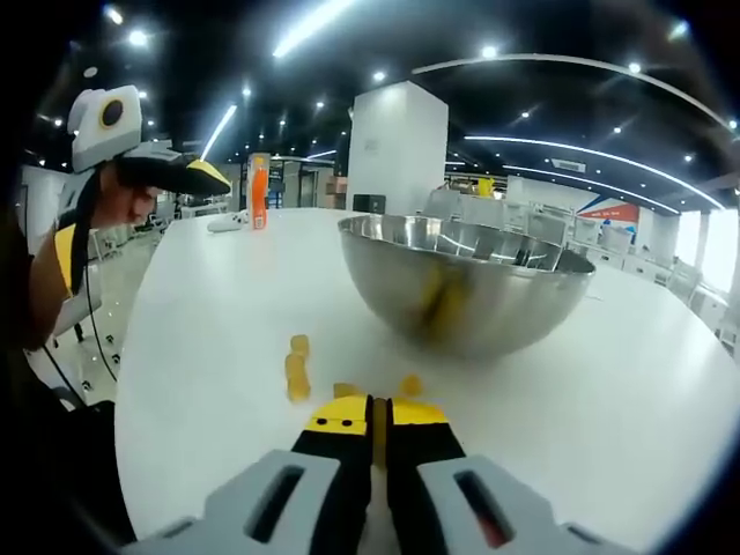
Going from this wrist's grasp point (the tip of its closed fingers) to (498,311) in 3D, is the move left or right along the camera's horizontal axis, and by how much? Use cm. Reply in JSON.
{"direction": "right", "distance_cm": 4.2}

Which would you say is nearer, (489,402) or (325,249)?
(489,402)

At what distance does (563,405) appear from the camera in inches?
4.55

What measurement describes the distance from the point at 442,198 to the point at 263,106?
12.274 ft

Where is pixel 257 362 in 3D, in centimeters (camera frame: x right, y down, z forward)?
(-8.8, 5.9, 14.9)

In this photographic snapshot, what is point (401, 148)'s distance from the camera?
2.72 meters

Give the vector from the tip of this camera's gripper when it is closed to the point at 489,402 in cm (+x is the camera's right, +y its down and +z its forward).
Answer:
(5.6, 2.2, 0.1)

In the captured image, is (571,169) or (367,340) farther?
(571,169)

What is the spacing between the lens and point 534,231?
76.05 inches

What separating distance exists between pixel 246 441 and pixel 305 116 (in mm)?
5267

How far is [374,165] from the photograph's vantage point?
3036 mm

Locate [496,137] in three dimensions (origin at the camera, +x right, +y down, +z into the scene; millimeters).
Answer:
(2428, -3027, 4118)

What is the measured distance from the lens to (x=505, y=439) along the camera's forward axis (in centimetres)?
9.9

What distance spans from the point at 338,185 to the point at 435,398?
4012 millimetres

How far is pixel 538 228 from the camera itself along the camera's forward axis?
1.90 metres

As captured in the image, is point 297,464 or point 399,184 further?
point 399,184

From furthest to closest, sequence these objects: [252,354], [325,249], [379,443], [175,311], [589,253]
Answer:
[589,253] > [325,249] > [175,311] > [252,354] > [379,443]

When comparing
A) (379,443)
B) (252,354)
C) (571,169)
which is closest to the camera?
(379,443)

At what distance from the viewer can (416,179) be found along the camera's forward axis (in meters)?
3.00

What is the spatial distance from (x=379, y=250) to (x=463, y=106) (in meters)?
4.47

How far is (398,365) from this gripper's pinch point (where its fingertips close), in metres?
0.04

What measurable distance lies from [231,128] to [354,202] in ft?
12.86

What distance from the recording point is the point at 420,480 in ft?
0.16

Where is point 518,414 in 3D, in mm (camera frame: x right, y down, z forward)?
(84, 83, 116)

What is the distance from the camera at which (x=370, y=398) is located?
10.4 centimetres

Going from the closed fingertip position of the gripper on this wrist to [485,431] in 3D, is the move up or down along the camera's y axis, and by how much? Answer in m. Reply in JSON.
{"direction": "down", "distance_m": 0.029}

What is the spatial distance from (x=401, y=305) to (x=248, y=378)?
11.1 centimetres
